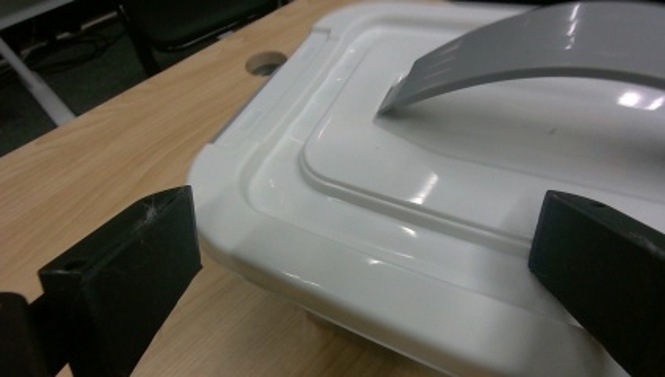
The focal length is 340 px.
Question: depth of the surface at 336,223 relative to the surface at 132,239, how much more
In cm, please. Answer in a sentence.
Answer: My estimate is 4.0 cm.

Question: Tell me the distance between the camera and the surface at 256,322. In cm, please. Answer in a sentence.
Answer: The camera is 22.2 cm from the surface at 256,322.

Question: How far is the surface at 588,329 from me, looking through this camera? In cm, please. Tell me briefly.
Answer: Roughly 7.5 cm.

